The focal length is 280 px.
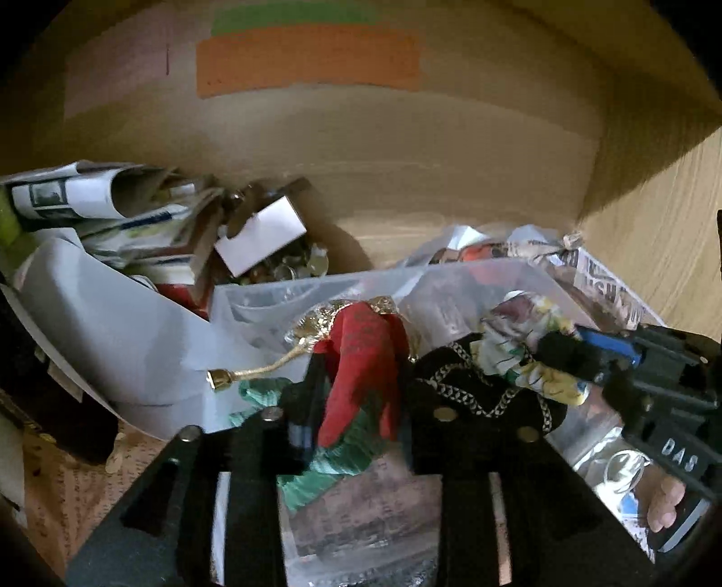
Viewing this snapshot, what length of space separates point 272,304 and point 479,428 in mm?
136

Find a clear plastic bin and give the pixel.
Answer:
(316, 289)

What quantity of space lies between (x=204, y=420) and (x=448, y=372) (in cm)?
17.1

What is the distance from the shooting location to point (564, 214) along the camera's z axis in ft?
1.11

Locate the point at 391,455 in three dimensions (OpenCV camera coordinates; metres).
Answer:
(0.020, 0.104, 0.155)

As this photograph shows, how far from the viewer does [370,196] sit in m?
0.28

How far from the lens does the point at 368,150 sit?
0.24 meters

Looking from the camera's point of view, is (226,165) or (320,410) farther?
(226,165)

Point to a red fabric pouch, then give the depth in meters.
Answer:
(361, 352), 0.108 meters

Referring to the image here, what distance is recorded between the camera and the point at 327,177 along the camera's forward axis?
255mm

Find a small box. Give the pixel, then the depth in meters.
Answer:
(262,235), 0.203 meters

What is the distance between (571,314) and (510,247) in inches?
8.32

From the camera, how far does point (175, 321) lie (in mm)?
171

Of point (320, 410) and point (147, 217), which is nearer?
point (320, 410)

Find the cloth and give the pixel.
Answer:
[533,361]

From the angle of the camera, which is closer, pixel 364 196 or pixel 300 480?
pixel 300 480

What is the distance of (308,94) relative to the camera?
0.646 ft

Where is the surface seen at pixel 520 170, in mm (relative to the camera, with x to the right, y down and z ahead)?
(198, -152, 281)

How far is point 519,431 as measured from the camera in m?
0.07

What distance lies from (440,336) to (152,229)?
24.0 cm

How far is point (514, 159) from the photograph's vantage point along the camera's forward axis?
0.27 meters
